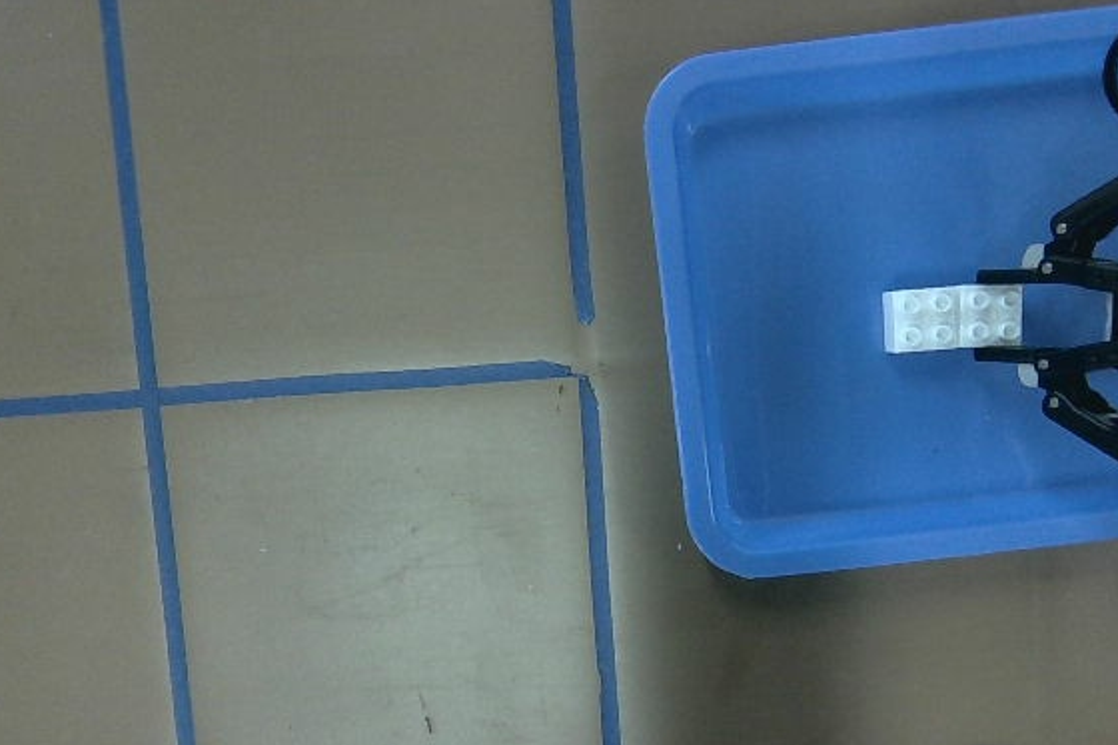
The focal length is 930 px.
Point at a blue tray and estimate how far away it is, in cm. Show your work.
Location: (831, 174)
Opposite edges: (942, 27), (999, 549)
Size in pixels = √((999 − 942)² + (549 − 27)²) = 525 px
Actual size ≈ 26.3 cm
Distance from the camera = focal length × actual size / size in pixels = 930 × 26.3 / 525 = 46.6 cm
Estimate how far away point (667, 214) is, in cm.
46.4
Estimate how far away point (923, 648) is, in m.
0.514
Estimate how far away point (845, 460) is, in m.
0.505
